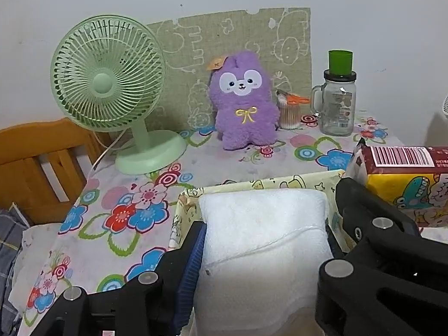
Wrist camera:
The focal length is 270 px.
### A vertical partition drawn in the image halfway between the purple plush and the yellow-brown cartoon tissue pack splits the picture in two. Which part holds the purple plush: right or left?
A. right B. left
B

### If the purple plush started tipping sideways toward the yellow-brown cartoon tissue pack, which side of the purple plush, left or right as the camera sees it, would need a brace?
A. right B. left
A

### A helper must lay a rope straight from the camera to one object. Which requires the longest rope, the purple plush or the yellow-brown cartoon tissue pack?
A. the yellow-brown cartoon tissue pack B. the purple plush
B

### Using a camera frame where z increases straight out from the lens, is the z value of the purple plush larger than that of the yellow-brown cartoon tissue pack?
A. yes B. no
A

### Counting pixel rows from the top of the image, which of the purple plush or the yellow-brown cartoon tissue pack has the higher row index?
A. the purple plush B. the yellow-brown cartoon tissue pack
B

